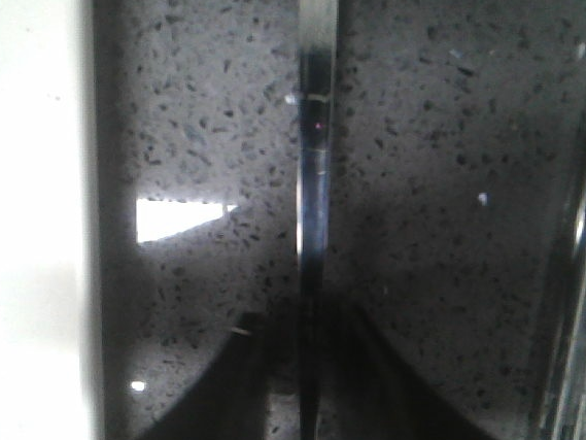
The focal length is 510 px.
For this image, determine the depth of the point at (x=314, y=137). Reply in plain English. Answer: I'd estimate 11cm.
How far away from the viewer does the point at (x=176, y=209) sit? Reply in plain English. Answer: I'd say 12cm.
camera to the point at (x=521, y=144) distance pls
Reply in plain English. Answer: It's roughly 11cm from the lens.
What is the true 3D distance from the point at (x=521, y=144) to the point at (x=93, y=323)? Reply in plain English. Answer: Roughly 11cm in a straight line.
